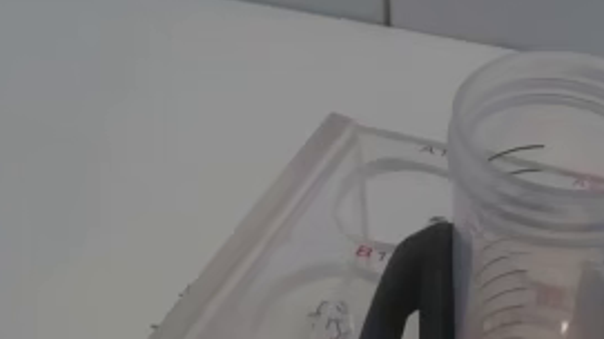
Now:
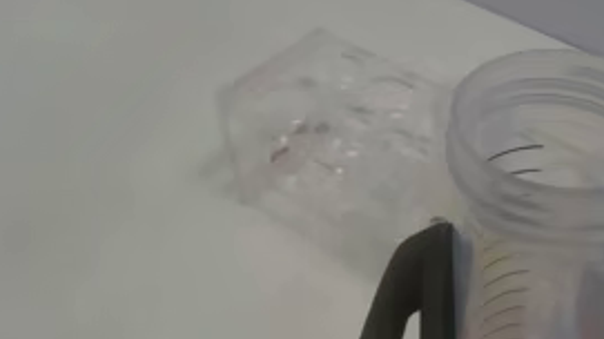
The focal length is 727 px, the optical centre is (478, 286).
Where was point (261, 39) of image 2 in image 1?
[129, 161]
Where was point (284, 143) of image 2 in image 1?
out of view
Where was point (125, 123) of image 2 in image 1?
out of view
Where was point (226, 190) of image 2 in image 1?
out of view
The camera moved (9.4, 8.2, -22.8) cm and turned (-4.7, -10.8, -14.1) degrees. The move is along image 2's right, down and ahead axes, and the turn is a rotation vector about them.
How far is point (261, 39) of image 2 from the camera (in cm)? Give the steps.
Same point in image 1: (129, 161)
Lens distortion: small
With the camera's turn undone = (129, 161) rotated by (4.7, 10.8, 14.1) degrees = (324, 47)
Parallax in x = 324 - 261 = 63 px
Pixels from centre = 324 - 478 = -154 px
Depth = (focal length * move right - pixels from centre * move ahead) / parallax = (727 * 9.4 - (-154) * (-22.8)) / 63 = (6833.8 - 3511.2) / 63 = 3322.6 / 63 = 52.7 cm
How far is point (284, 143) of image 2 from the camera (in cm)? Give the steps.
Same point in image 1: out of view, so can't triangulate
Depth ~ 45.5 cm
